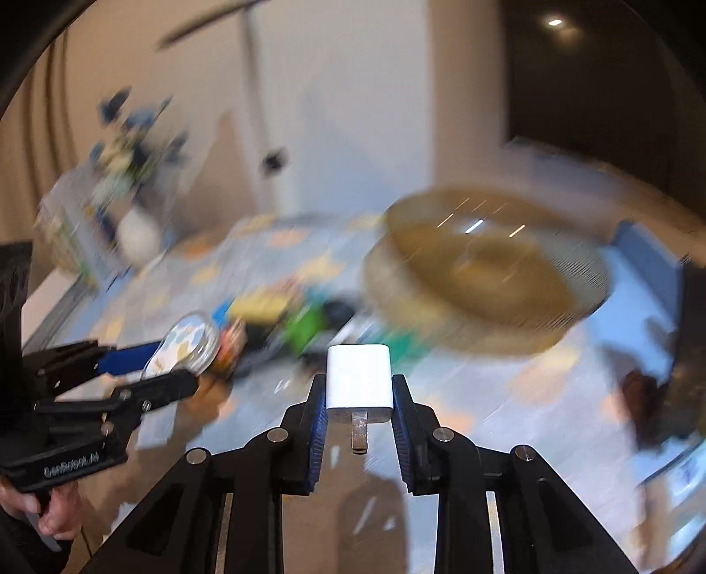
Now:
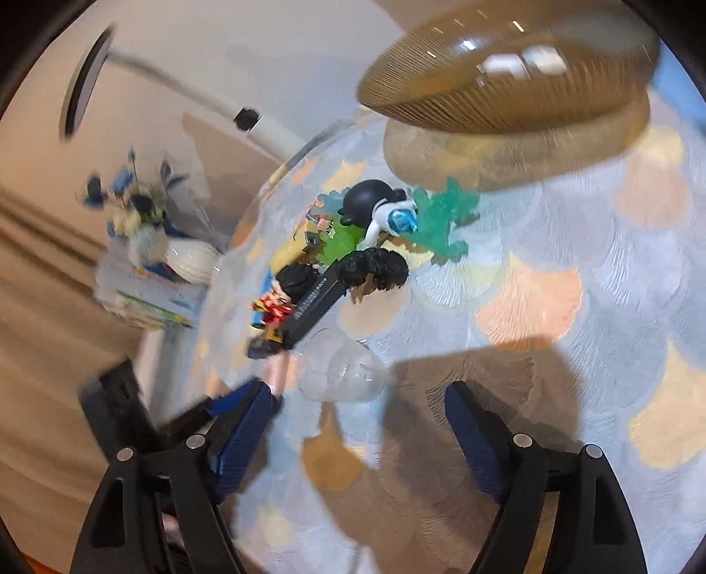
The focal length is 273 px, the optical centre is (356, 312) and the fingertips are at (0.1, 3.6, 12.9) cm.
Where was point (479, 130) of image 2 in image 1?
[446, 297]
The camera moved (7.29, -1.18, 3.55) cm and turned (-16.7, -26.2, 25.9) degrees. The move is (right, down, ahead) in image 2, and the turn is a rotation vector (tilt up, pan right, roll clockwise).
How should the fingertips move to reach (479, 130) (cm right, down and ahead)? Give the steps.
Match in image 1: (446, 297)
Lens distortion: too large to triangulate
Depth ≈ 11.0 cm
Right of the camera ≈ 6.5 cm
Down from the camera ≈ -9.6 cm
From the fingertips = (right, down, depth) − fingertips = (6.5, -9.6, 11.0) − (0.1, 3.6, 12.9) = (6.4, -13.2, -1.9) cm
Between the fingers? no
